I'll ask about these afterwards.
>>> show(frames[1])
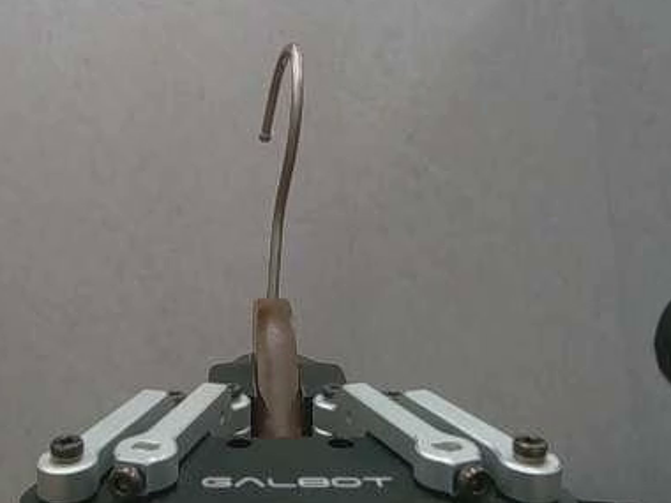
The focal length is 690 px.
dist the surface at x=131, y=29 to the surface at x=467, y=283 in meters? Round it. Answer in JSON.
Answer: {"estimate_m": 0.9}
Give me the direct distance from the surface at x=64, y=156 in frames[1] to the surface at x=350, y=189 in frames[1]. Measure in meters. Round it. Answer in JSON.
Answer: {"estimate_m": 0.6}
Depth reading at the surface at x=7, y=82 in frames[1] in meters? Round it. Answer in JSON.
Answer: {"estimate_m": 1.4}
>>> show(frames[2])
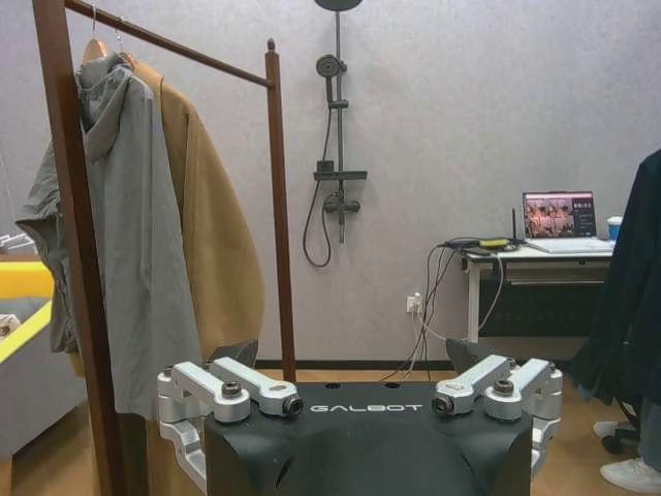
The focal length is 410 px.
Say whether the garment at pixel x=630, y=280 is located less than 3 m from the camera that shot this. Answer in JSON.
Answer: {"estimate": true}
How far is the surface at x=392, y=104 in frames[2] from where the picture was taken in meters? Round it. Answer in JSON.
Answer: {"estimate_m": 2.1}
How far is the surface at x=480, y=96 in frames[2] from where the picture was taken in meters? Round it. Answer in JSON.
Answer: {"estimate_m": 2.1}
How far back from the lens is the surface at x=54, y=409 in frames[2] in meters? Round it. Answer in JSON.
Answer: {"estimate_m": 1.6}
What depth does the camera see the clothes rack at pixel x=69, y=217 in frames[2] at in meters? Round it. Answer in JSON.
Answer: {"estimate_m": 0.8}
